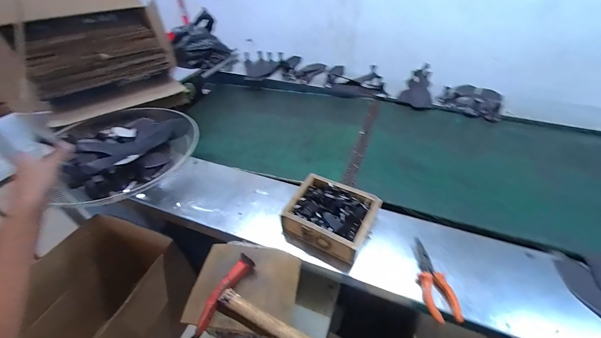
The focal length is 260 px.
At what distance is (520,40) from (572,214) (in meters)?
1.462

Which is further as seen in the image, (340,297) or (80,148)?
(340,297)

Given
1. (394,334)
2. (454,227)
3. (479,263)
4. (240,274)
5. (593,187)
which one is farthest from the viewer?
(394,334)

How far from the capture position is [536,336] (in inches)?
17.58

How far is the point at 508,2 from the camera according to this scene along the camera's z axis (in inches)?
59.93

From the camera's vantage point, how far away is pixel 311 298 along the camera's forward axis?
0.595 meters

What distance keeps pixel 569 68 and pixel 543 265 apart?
1756 mm

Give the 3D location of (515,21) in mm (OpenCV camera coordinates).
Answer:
(1296, -888, 1566)

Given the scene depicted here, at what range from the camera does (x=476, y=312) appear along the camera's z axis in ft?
1.584

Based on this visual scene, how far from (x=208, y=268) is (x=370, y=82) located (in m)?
1.033

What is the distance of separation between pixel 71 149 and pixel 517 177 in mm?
1304

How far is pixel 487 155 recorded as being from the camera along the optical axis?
2.777 feet

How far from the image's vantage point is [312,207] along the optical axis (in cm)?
59.1

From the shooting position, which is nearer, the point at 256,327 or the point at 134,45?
the point at 256,327

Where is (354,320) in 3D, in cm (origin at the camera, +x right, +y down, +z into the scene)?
(21.8, 60.8, 104.3)

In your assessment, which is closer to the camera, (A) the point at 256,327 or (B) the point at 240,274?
(A) the point at 256,327

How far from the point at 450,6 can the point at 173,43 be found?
166.7 centimetres

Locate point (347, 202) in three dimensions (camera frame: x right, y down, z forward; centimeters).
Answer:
(10.6, 7.5, 58.0)

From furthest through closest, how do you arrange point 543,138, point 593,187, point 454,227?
1. point 543,138
2. point 593,187
3. point 454,227

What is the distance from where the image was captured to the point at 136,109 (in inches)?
35.46

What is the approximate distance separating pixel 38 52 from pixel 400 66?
6.431 feet

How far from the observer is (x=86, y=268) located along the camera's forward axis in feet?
2.570

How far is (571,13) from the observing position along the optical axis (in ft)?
4.766
